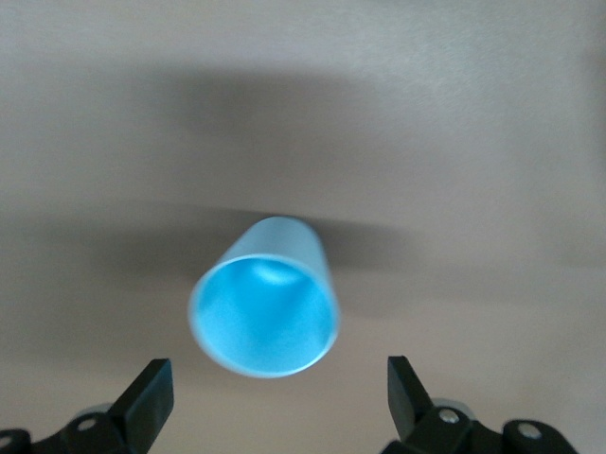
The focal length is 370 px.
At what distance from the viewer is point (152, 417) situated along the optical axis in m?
0.130

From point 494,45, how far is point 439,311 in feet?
0.601

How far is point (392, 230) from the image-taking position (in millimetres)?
256

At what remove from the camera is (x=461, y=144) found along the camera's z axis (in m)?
0.231

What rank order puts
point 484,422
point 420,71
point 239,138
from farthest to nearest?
point 484,422 > point 239,138 > point 420,71

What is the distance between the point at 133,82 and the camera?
228 mm

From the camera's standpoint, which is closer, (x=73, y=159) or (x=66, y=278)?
(x=73, y=159)

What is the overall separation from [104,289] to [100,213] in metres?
0.066

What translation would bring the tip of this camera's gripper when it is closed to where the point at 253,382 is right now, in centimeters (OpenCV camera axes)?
(-3.5, 7.5, 15.5)

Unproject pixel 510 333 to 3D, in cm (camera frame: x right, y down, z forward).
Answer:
(16.0, 8.2, 28.3)

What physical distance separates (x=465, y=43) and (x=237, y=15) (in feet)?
0.435

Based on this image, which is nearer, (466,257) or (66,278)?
(466,257)

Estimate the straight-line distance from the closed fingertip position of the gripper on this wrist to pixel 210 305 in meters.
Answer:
0.070

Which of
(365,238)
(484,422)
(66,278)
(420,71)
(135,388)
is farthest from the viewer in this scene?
(484,422)

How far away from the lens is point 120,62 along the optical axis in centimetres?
22.4

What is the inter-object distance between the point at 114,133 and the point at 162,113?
37 mm

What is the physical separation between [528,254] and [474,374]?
0.112 meters

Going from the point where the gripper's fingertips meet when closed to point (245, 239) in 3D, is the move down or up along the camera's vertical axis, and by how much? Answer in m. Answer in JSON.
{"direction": "up", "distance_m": 0.053}

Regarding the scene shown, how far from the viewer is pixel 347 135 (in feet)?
0.765

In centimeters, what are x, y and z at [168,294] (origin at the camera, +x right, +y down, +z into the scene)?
(-10.8, 5.2, 28.8)

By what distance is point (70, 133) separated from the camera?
0.797 feet

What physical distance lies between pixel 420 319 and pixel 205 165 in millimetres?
196

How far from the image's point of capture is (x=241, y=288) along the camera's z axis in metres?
0.252

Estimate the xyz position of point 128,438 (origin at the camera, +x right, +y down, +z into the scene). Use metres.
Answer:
(-0.055, 0.065, 0.112)

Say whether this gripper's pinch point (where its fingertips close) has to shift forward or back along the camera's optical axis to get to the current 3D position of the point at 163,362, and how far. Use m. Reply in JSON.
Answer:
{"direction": "back", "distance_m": 0.021}

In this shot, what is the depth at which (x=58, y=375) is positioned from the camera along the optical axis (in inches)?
12.99

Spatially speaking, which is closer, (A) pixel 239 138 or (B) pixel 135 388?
(B) pixel 135 388
